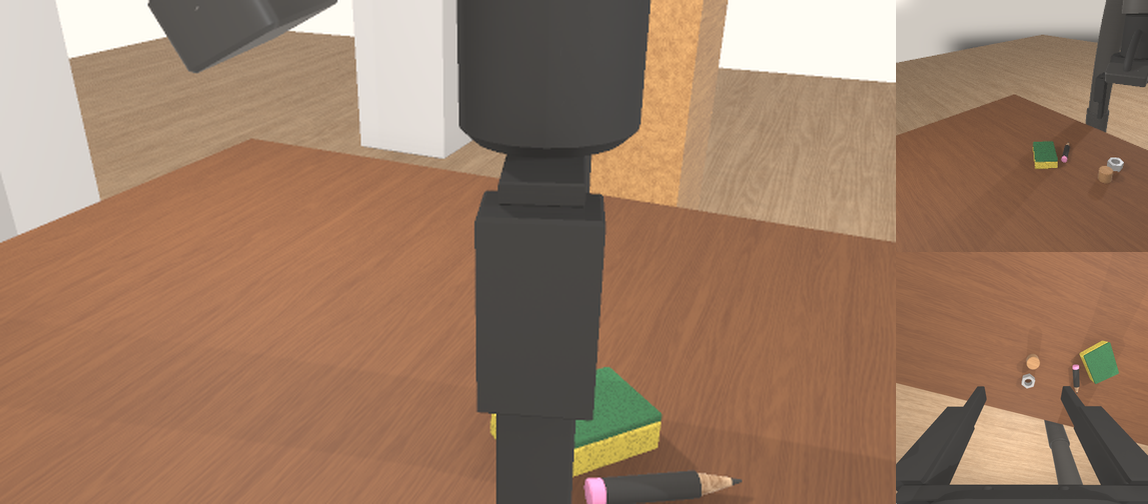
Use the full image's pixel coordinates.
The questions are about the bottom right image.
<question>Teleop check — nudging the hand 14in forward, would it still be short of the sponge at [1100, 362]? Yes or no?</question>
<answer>No.</answer>
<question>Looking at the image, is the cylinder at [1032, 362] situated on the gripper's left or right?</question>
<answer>Right.</answer>
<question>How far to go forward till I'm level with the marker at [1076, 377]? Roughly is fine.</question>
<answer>7in.</answer>
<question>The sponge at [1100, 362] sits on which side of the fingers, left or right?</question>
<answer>Right.</answer>
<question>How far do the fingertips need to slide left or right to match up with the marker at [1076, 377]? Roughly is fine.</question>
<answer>Right: 6in.</answer>
